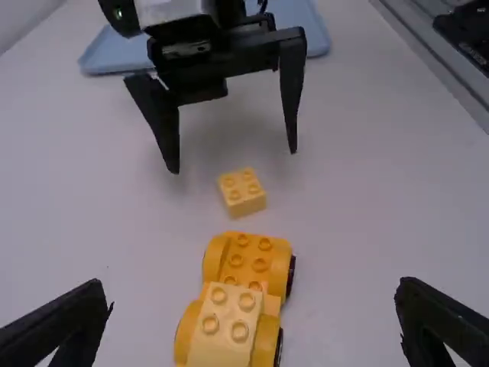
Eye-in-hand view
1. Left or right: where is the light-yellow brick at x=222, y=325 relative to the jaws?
left
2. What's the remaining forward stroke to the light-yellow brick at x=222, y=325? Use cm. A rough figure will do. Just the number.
4
